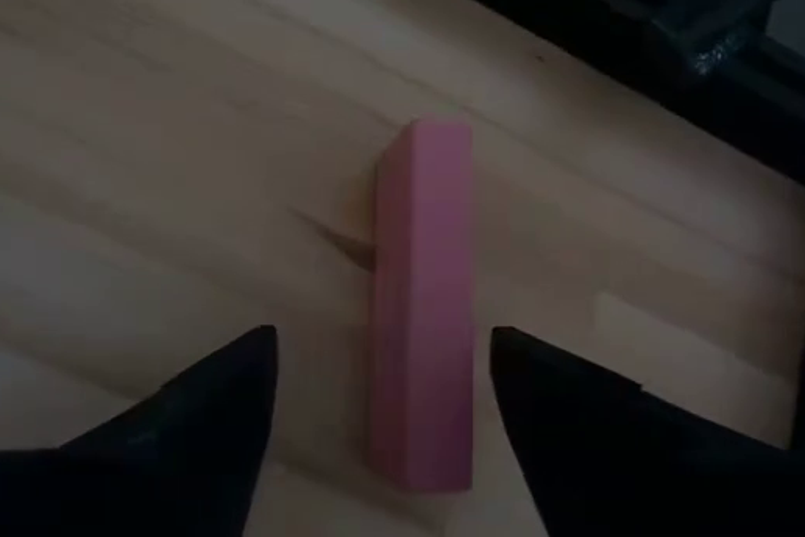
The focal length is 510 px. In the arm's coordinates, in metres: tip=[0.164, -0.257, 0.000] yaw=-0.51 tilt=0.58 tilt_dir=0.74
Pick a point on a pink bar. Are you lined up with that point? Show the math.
Pink bar: pixel (425, 305)
Where the gripper would land: (389, 344)
Gap right in the image ≈ 0.005 m
Gap up in the image ≈ 0.008 m
Image right, in the arm's axes = (cos(yaw), sin(yaw)) = (cos(-0.51), sin(-0.51)) = (0.873, -0.488)
Image up, in the arm's axes = (-sin(yaw), cos(yaw)) = (0.488, 0.873)
Move = gap right × image right + gap up × image up = 0.005 × (0.873, -0.488) + 0.008 × (0.488, 0.873) = (0.008, 0.005) m
Goal = tip + move = (0.164, -0.257) + (0.008, 0.005) = (0.172, -0.252) m
Distance to move = √(0.008² + 0.005²) = 0.009 m
Lined up (within 0.02 m)? 0.009 < 0.02, so yes
